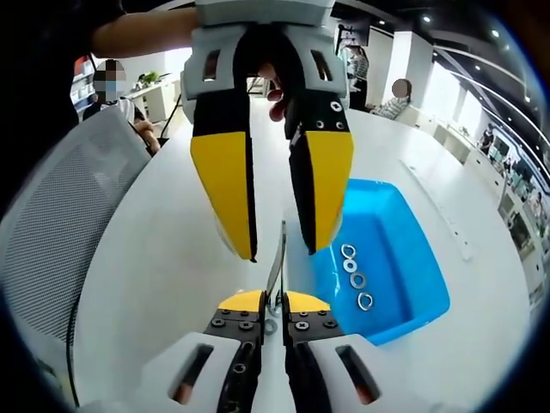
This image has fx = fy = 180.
- closer: the point at (385, 143) or the bench seen at (155, 284): bench seen at (155, 284)
- less depth (the point at (283, 155) vs the blue container seen at (404, 267)): blue container seen at (404, 267)
- the point at (385, 336) depth (from camera) (cm): 8.2
